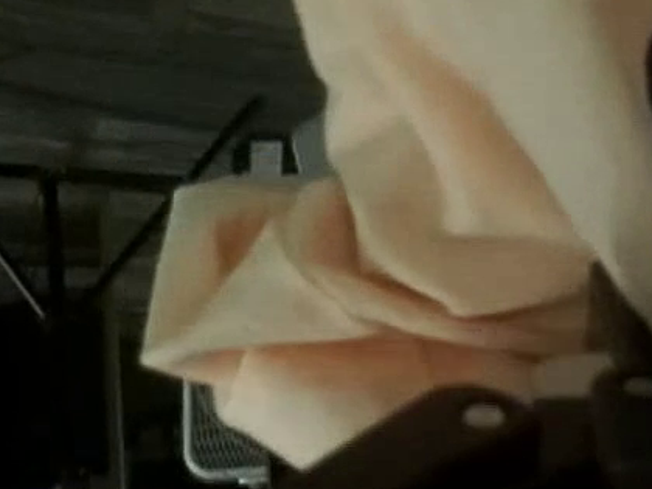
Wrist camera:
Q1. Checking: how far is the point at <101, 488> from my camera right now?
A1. approximately 208.3 centimetres

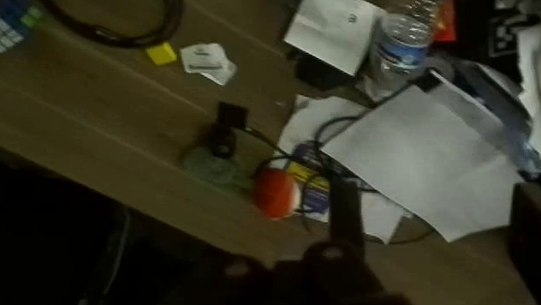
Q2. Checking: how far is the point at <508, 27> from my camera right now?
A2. approximately 71.4 centimetres

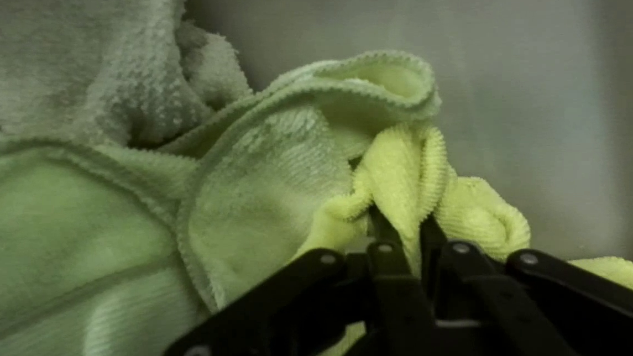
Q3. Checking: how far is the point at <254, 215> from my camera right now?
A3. approximately 15.5 centimetres

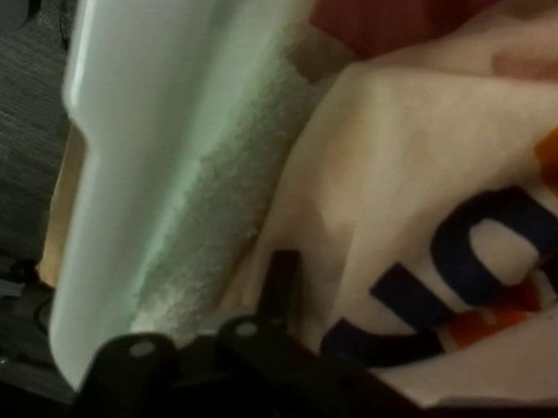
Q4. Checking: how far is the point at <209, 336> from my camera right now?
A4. approximately 12.3 centimetres

